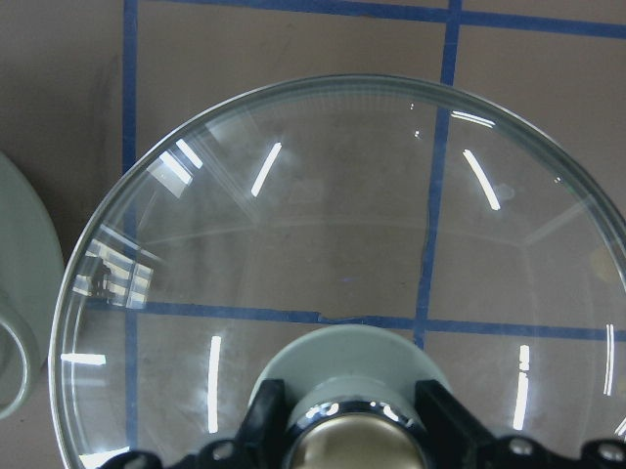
Q: At what distance from the camera does point [474, 403] appear?
A: 37.7cm
Q: What depth would a depth sensor at the camera report for point [246, 290]?
A: 35.7cm
Q: Please determine whether point [277, 429] is closer to the camera than point [400, 215]. (yes/no)
A: Yes
Q: Which one's further back, point [227, 343] or point [163, 170]?
A: Point [227, 343]
Q: Find the depth of point [65, 237].
A: 35.1cm
Q: What distance is there between point [227, 343] and point [65, 237]?
A: 15.1cm
